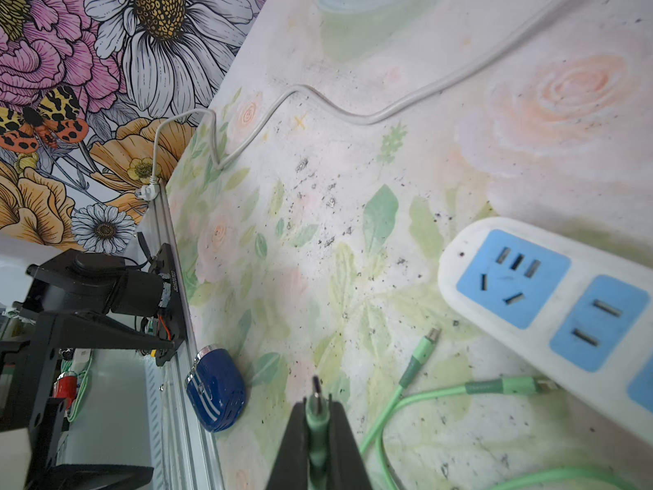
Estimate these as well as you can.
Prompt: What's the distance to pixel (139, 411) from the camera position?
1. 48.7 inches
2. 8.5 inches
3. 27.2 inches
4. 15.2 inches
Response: 4

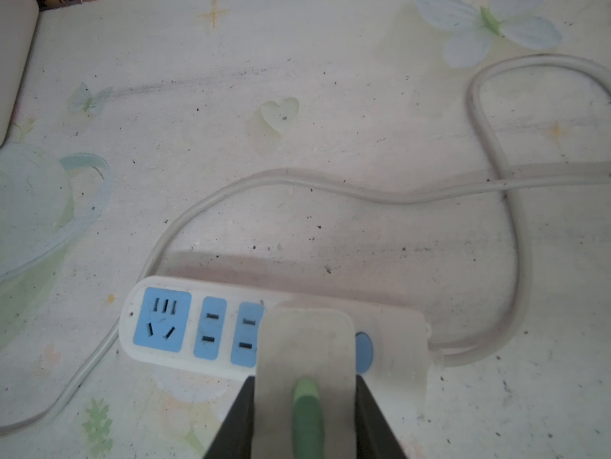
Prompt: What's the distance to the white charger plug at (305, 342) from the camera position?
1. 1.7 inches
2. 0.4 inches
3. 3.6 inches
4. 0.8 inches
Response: 3

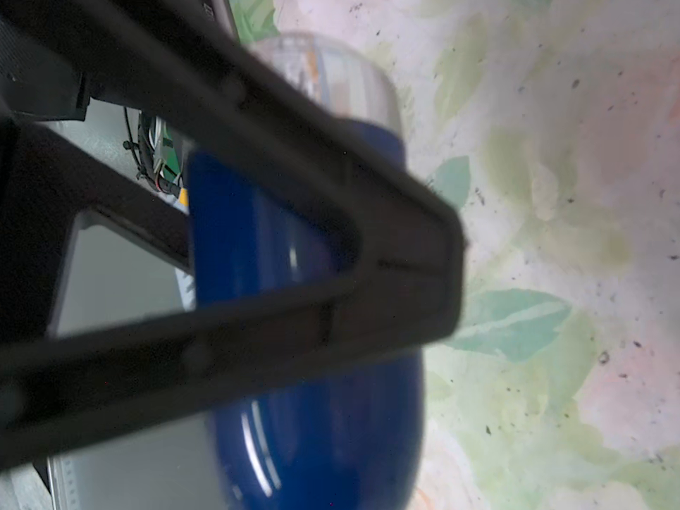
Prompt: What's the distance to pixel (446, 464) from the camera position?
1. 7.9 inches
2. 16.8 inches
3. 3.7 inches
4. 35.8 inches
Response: 1

